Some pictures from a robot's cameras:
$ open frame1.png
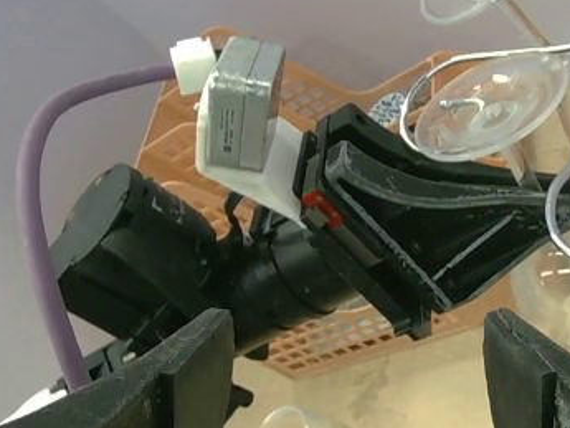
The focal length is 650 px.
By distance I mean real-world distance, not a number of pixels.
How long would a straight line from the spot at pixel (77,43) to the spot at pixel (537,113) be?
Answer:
75.8 cm.
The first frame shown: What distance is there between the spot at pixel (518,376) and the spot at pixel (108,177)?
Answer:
24.8 cm.
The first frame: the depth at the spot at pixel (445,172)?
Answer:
30.0 cm.
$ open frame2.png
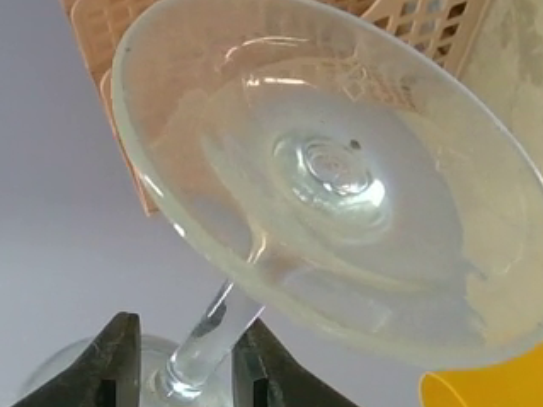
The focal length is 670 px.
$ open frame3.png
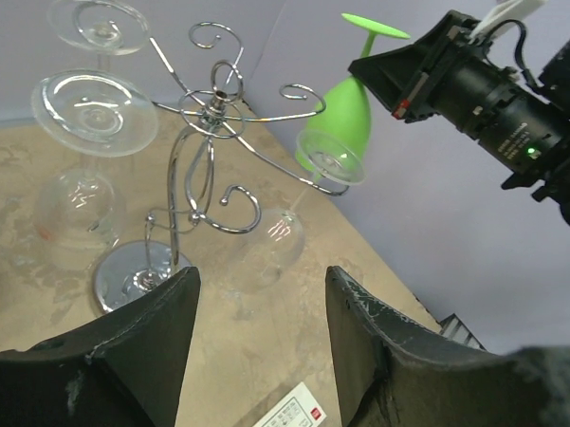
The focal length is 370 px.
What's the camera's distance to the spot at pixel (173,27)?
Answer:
68.4 cm.
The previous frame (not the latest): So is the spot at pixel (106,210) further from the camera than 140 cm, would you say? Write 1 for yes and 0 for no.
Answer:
0
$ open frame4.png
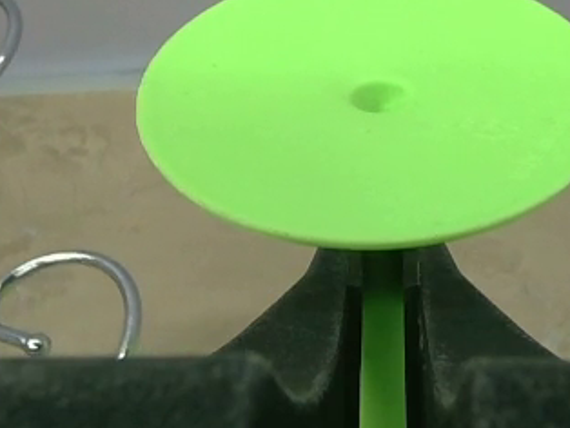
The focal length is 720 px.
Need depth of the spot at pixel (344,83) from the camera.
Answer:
11.0 cm.
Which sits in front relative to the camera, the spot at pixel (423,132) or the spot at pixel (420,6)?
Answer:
The spot at pixel (423,132).
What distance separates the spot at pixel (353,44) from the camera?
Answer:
11.7 cm.
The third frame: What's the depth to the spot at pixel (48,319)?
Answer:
44.5 cm.
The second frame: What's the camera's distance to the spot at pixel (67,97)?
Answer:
77.6 cm.
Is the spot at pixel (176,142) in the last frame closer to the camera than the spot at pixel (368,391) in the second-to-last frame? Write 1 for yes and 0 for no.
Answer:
0
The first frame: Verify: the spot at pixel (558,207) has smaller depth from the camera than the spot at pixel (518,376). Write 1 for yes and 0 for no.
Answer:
0
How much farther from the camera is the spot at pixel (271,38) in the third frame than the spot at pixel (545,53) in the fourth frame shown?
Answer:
76.3 cm.
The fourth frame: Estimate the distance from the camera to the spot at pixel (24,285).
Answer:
56.9 cm.
